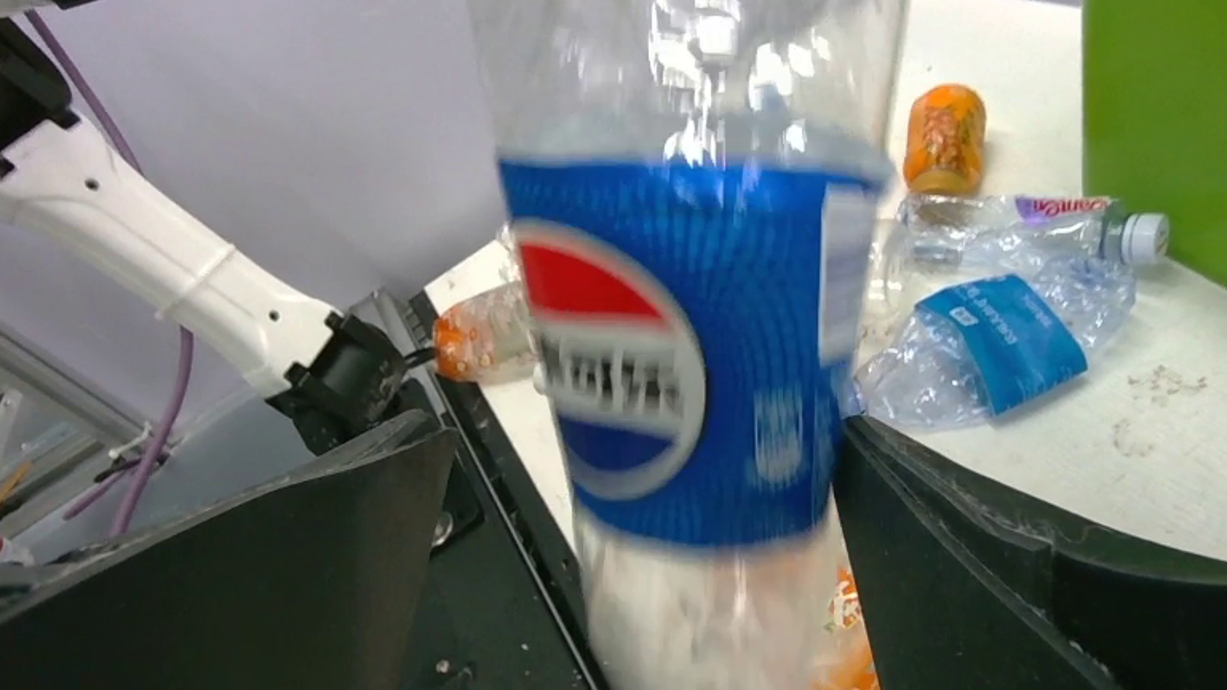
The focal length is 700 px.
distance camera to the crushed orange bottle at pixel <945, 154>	0.541 metres
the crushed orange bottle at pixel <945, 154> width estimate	0.059 metres
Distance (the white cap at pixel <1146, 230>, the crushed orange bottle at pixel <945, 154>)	0.156 metres
